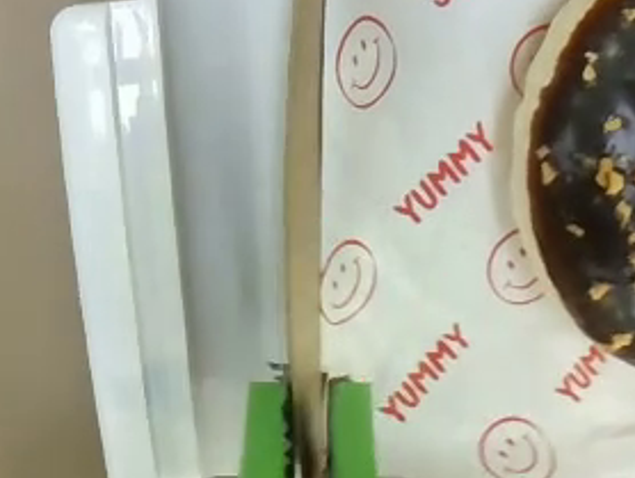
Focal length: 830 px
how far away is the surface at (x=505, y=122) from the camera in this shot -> The surface at (x=505, y=122) sits about 16.3 centimetres away.
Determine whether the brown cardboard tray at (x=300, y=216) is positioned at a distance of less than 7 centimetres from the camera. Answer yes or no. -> no
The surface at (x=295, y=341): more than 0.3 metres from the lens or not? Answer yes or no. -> no
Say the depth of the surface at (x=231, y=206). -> That's 15.9 centimetres.
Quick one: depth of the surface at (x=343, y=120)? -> 15.9 centimetres from the camera.
